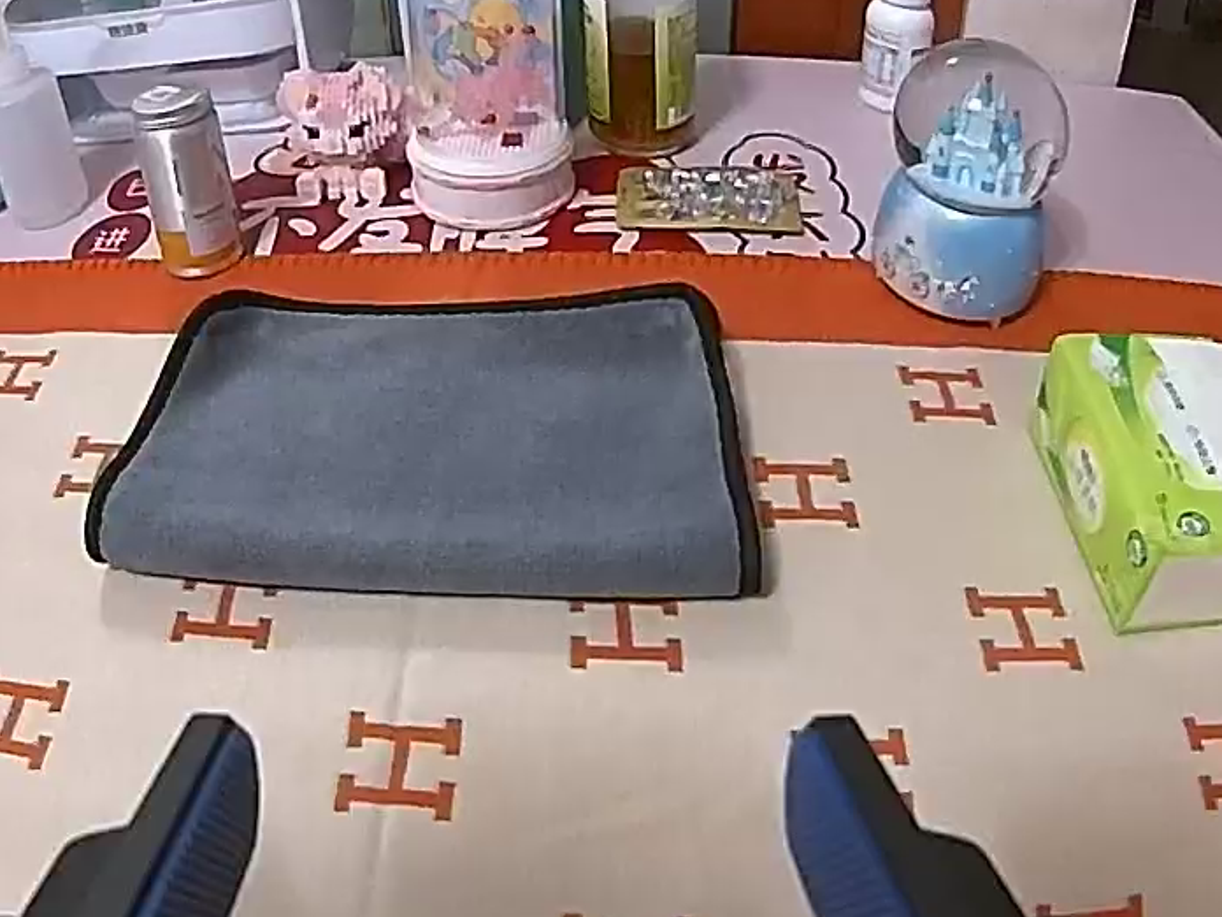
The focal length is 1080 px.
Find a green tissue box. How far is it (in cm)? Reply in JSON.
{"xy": [1177, 473], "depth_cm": 40.1}
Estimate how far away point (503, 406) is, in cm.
52.6
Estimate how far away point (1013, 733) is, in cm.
39.3
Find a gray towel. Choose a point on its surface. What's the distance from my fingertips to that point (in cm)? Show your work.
Where the fingertips would meet: pixel (530, 749), depth ≈ 12.9 cm
Gray towel: pixel (431, 464), depth ≈ 49.9 cm
Forward = object depth − fingertip depth = 49.9 − 12.9 = 37.0 cm
Right of the fingertips ≈ -4.3 cm
Down from the fingertips ≈ -3.1 cm
Total distance = √(forward² + right² + down²) = √(37.0² + (-4.3)² + (-3.1)²) = 37.4 cm
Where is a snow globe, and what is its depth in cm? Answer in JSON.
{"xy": [975, 201], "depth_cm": 53.1}
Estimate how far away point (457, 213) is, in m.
0.658
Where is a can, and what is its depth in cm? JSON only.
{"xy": [188, 183], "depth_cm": 60.5}
